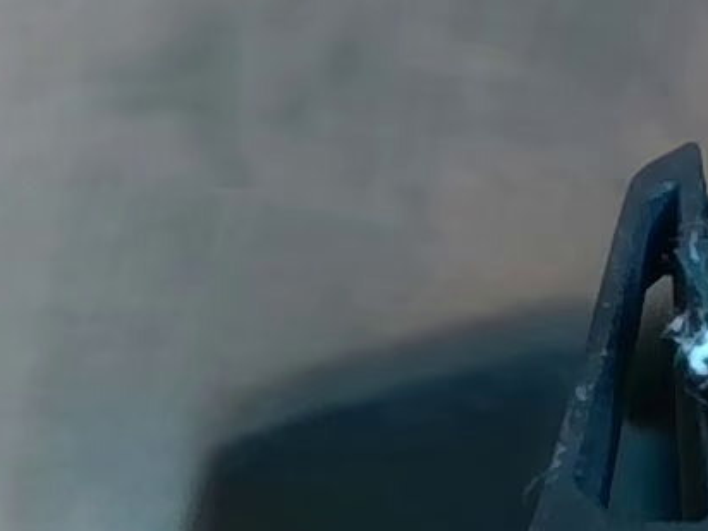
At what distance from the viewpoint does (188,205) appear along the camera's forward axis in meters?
0.426

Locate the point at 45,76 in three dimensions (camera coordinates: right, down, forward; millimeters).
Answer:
(-92, -59, 374)

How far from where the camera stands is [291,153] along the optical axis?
1.318ft

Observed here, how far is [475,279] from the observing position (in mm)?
465

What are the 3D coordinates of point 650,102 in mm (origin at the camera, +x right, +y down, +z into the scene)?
(103, -57, 375)

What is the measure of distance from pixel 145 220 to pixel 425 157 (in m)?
0.107

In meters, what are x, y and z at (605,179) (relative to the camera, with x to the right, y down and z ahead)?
(0.095, -0.032, 0.410)

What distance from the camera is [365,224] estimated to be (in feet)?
1.427

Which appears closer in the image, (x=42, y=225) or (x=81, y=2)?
(x=81, y=2)

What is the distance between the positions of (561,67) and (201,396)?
0.840 ft

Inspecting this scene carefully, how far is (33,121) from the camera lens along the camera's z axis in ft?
1.280

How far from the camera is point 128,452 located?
0.590 meters

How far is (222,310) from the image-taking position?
1.588 ft

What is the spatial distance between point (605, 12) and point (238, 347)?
23.8 centimetres

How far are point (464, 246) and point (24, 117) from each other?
16.3cm

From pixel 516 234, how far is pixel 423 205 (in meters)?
0.042

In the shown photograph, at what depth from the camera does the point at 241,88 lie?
37.5 cm

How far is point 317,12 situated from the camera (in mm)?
348
